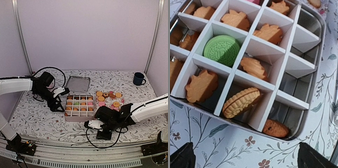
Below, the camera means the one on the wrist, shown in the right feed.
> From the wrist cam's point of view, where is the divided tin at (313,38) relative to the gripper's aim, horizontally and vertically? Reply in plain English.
Aligning the claw with the divided tin at (313,38) in the tool frame takes 9.0 cm right and 8.0 cm up.
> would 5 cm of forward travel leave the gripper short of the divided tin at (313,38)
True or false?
True
